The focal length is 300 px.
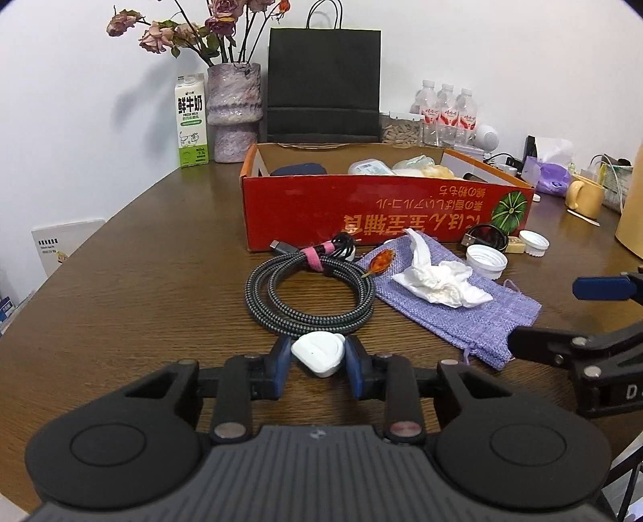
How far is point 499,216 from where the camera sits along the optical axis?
29.4cm

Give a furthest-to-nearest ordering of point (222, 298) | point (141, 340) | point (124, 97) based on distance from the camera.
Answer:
1. point (124, 97)
2. point (222, 298)
3. point (141, 340)

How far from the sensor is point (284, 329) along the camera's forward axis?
18.2 centimetres

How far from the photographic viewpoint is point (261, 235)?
0.266 meters

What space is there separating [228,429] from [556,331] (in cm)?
14.7

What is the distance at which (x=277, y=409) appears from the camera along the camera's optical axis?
0.466ft

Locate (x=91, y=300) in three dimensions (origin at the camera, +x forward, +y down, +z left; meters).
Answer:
(0.209, 0.028, 0.202)

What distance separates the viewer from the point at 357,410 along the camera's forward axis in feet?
0.464

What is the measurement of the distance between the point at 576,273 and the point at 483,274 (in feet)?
0.516

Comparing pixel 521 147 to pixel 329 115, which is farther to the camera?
pixel 521 147

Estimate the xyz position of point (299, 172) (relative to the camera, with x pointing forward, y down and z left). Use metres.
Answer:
(0.350, -0.117, 0.024)

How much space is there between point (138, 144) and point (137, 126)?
0.180ft

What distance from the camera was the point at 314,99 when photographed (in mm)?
599

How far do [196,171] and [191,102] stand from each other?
0.179 metres

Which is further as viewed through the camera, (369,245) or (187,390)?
(369,245)

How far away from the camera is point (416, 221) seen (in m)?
0.281

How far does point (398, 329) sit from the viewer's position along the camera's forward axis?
192mm

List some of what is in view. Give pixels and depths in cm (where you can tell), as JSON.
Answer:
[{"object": "pale plastic container", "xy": [369, 167], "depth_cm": 29.7}, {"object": "crumpled tissue", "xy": [438, 281], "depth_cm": 20.2}, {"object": "red cardboard box", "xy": [386, 215], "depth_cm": 27.2}, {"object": "purple cloth", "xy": [462, 309], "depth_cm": 19.9}, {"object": "coiled braided cable", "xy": [309, 295]}, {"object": "small white charger plug", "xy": [319, 353], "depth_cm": 15.4}]
